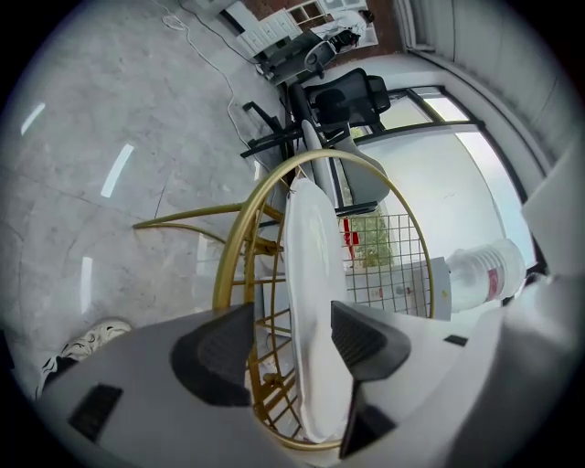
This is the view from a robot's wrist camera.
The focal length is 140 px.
What's the depth to pixel [175, 243]?
A: 53.7 cm
B: 78.0 cm
C: 25.5 cm
D: 37.0 cm
=> D
Who's farther from the camera here, pixel [398, 282] or pixel [198, 135]?
A: pixel [398, 282]
B: pixel [198, 135]
=> B
At what distance from the camera does pixel [222, 136] appear?
A: 121.1 cm
B: 61.8 cm
=> B
What distance separates pixel [206, 140] from the camera?
A: 52.4 cm
B: 35.6 cm
C: 77.2 cm
D: 113.7 cm
=> A
